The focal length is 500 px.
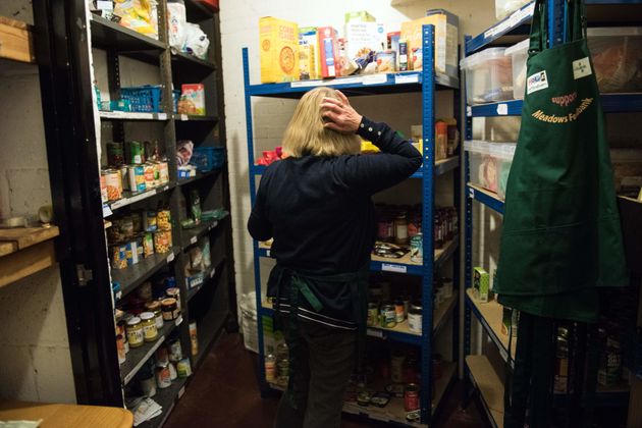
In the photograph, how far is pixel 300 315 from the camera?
2.15m

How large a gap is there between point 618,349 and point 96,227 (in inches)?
81.2

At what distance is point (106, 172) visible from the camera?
248 cm

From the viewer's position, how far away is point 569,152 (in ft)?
4.87

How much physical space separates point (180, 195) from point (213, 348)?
3.93 ft

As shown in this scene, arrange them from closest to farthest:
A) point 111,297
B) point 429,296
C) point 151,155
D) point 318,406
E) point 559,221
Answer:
point 559,221 → point 111,297 → point 318,406 → point 429,296 → point 151,155

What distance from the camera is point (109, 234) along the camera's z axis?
2.82 m

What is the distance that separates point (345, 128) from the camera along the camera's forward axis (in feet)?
6.75

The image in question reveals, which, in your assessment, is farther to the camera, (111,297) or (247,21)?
(247,21)

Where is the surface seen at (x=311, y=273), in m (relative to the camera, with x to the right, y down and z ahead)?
(-0.04, 0.25, 2.13)

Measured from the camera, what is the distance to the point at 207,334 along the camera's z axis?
12.4 ft

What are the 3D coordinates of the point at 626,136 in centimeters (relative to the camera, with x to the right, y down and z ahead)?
(161, -41, 264)

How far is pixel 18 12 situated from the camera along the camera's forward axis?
5.00 ft

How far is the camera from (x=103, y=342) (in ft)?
5.80

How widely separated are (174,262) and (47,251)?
158 cm

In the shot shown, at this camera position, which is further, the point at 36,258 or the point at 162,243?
the point at 162,243

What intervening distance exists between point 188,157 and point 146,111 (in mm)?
567

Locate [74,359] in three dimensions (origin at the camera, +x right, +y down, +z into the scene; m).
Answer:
(-0.86, 0.51, 1.74)

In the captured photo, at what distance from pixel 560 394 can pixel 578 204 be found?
880 millimetres

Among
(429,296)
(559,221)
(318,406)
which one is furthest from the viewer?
(429,296)

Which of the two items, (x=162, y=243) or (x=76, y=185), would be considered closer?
(x=76, y=185)

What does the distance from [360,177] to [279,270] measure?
599 millimetres

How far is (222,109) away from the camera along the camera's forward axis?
3773mm
